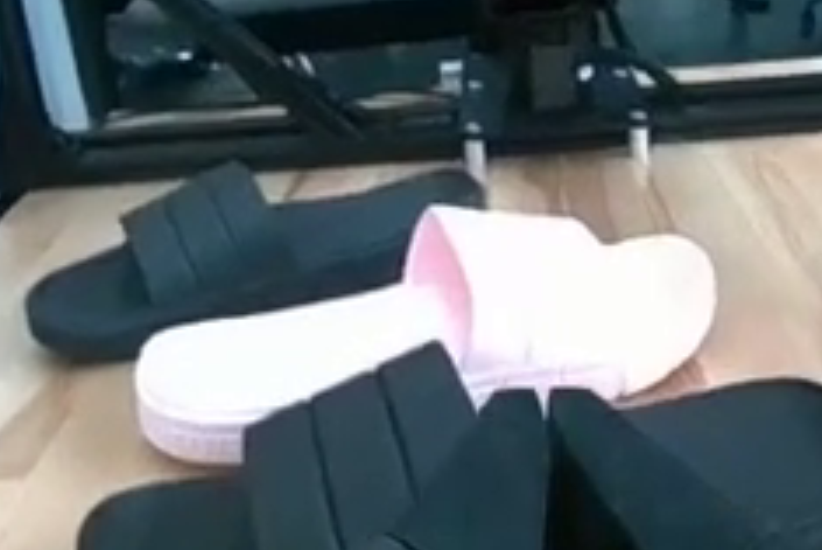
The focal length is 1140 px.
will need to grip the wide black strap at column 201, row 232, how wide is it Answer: 6.9 cm
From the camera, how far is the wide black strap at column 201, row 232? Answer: 54.3 cm
